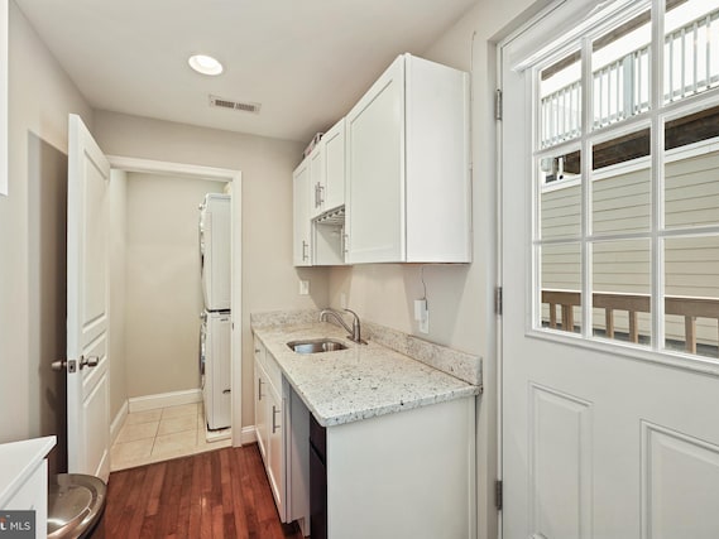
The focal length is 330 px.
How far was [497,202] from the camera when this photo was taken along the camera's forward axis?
1330 millimetres

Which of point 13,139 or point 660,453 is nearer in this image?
point 660,453

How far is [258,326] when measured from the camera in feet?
8.47

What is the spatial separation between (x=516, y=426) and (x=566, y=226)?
76 cm

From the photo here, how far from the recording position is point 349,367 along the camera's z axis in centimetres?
160

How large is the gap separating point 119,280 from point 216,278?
0.93 m

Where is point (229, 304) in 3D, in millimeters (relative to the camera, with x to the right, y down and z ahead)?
(-1140, 308, 2844)

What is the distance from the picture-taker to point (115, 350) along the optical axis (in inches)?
107

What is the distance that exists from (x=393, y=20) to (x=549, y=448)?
1.81 m

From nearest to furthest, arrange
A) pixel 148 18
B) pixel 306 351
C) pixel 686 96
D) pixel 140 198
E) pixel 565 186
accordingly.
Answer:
pixel 686 96, pixel 565 186, pixel 148 18, pixel 306 351, pixel 140 198

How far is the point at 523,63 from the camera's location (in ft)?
3.99

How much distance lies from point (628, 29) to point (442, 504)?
67.3 inches

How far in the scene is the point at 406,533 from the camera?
4.02ft

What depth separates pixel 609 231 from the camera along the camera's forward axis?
100cm

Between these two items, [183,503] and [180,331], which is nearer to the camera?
[183,503]

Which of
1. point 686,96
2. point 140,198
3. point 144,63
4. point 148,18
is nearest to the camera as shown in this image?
point 686,96

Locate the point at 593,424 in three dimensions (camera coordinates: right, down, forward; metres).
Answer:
(0.71, 0.47, 1.02)

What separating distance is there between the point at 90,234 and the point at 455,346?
1908 millimetres

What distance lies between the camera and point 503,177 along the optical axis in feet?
4.29

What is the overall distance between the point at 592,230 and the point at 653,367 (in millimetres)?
420

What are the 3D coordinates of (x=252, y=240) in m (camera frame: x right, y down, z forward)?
(-0.86, -0.23, 2.60)

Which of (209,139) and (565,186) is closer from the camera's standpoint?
(565,186)

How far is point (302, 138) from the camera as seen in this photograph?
8.85 feet
